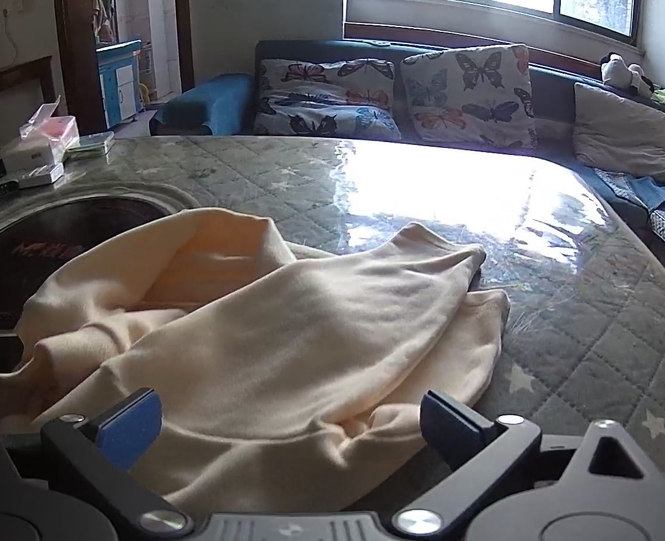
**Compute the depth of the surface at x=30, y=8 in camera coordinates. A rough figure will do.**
70 in

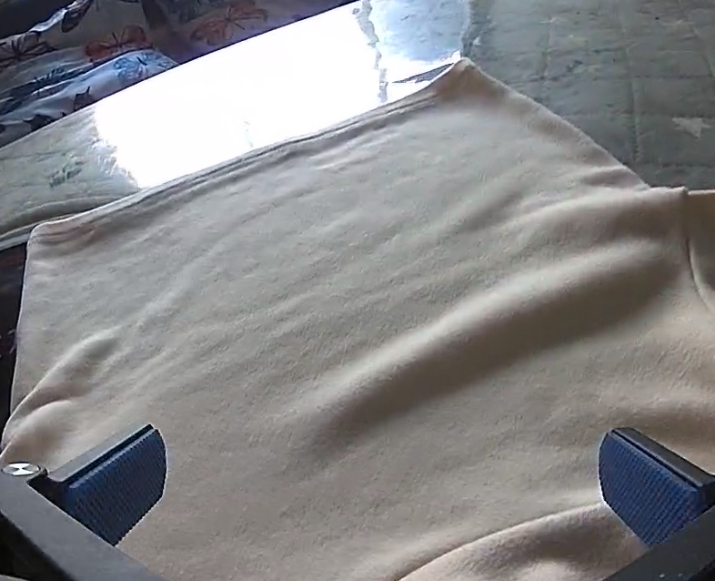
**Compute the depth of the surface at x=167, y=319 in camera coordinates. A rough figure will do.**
11 in

